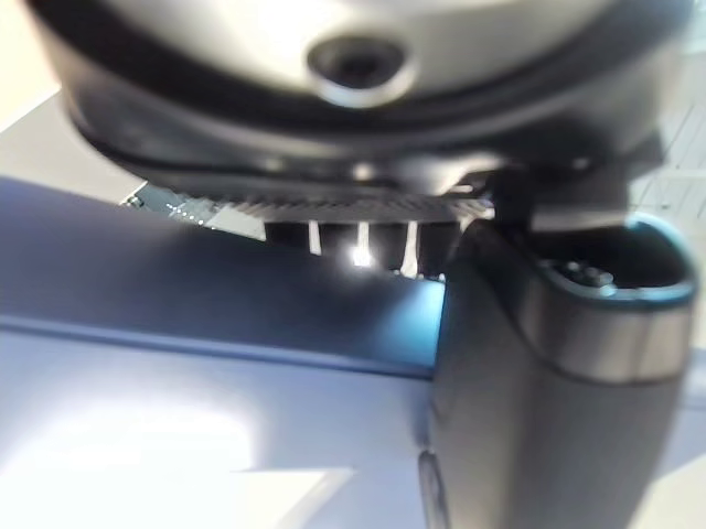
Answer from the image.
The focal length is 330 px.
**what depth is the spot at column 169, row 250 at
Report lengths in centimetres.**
7.4 centimetres

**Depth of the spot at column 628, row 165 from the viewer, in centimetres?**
4.8 centimetres

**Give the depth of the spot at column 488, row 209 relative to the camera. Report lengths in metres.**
0.063 metres

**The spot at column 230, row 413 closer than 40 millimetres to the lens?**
No

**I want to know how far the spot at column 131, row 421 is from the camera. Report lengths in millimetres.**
69 millimetres

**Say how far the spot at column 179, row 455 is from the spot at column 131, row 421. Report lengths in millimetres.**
15 millimetres

